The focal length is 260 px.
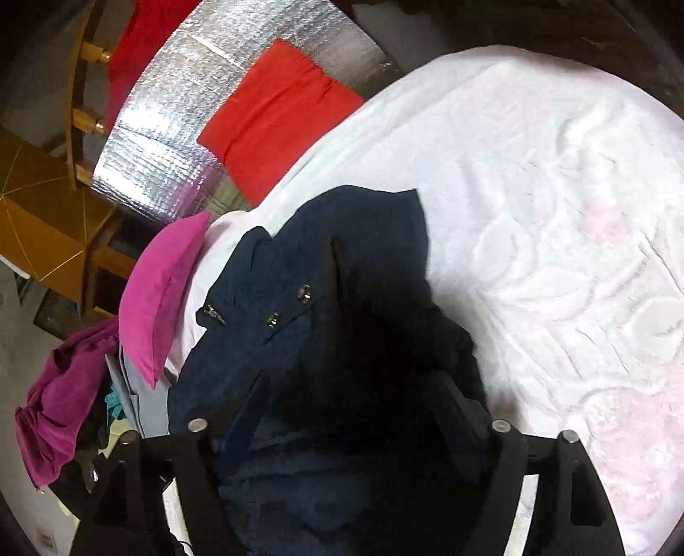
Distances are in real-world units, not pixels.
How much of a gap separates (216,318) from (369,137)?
355 mm

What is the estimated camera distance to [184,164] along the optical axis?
689mm

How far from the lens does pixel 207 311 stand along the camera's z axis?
0.343 meters

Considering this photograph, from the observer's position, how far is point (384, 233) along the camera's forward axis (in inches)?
7.48

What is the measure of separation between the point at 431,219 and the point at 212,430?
8.28 inches

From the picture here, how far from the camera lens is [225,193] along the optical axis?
2.733 feet

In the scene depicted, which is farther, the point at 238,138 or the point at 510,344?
the point at 238,138

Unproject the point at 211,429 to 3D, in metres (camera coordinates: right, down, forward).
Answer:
(-0.044, 0.043, 0.070)

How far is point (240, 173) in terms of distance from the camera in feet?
2.013

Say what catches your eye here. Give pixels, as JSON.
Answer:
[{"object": "wooden chair", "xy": [81, 107]}]

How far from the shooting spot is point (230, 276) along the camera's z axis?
0.339 metres

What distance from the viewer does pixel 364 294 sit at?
171mm

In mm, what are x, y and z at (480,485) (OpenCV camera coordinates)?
(39, 53, 54)

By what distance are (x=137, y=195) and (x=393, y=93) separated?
3.070ft

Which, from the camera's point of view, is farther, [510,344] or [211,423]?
[510,344]

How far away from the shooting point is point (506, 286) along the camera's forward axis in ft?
0.474

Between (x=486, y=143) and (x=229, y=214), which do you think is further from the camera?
(x=229, y=214)

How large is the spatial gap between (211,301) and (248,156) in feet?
1.506
